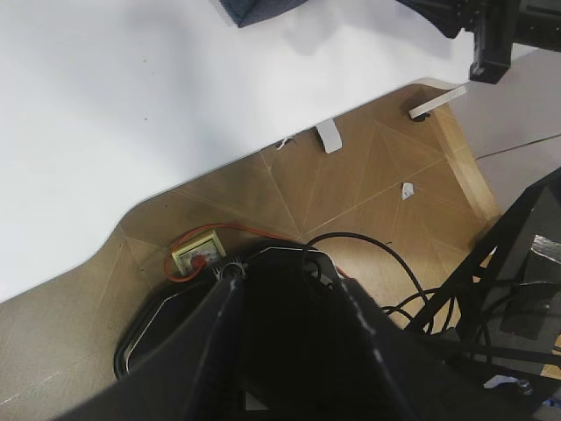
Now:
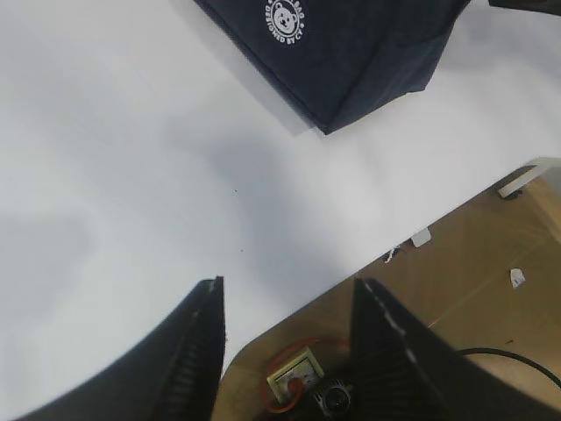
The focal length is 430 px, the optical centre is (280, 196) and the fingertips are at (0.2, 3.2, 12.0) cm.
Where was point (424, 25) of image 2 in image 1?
out of view
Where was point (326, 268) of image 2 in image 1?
[226, 144]
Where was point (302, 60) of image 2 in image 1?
out of view
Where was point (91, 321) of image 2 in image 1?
out of view
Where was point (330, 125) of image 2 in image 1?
[244, 20]
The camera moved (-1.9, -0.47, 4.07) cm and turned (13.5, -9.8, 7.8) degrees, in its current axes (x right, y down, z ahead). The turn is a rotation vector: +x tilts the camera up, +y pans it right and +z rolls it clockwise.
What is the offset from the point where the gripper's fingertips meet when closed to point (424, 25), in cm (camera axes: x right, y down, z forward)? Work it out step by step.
In image 1: out of view, so can't triangulate
Depth by eye ~ 25.9 cm
Right of the camera = (x - centre x) * depth / focal length = (424 - 280) * 25.9 / 430 = 8.7 cm
Down from the camera = (y - centre y) * depth / focal length = (25 - 196) * 25.9 / 430 = -10.3 cm
From the fingertips = (right, down, depth) - fingertips = (8.7, -10.3, 25.9) - (0.2, 3.2, 12.0) = (8.5, -13.5, 13.9) cm
Between the fingers? no
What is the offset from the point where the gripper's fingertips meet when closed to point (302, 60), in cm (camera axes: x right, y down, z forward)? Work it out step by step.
In image 1: out of view, so can't triangulate
Depth by eye ~ 32.1 cm
Right of the camera = (x - centre x) * depth / focal length = (302 - 280) * 32.1 / 430 = 1.6 cm
Down from the camera = (y - centre y) * depth / focal length = (60 - 196) * 32.1 / 430 = -10.2 cm
From the fingertips = (right, down, depth) - fingertips = (1.6, -10.2, 32.1) - (0.2, 3.2, 12.0) = (1.4, -13.4, 20.1) cm
Between the fingers? no
